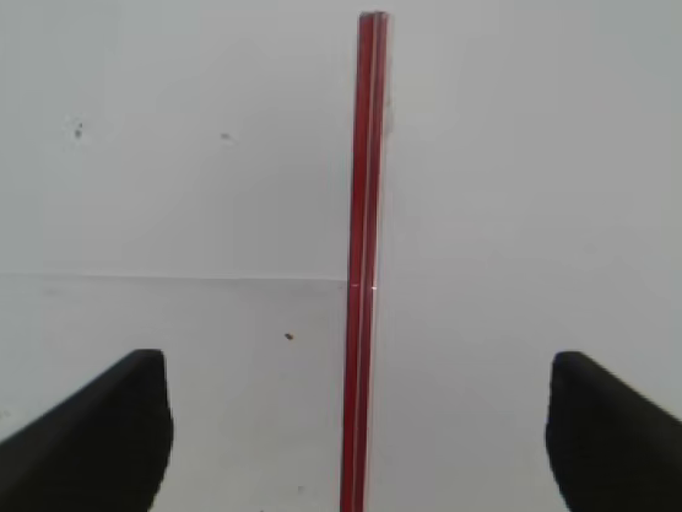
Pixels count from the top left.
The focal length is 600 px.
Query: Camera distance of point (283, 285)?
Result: 237 millimetres
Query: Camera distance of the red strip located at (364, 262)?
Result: 236 millimetres
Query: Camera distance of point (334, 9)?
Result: 209 millimetres
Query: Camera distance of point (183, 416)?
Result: 249 millimetres
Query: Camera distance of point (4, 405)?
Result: 243 millimetres
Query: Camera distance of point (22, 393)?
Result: 242 millimetres
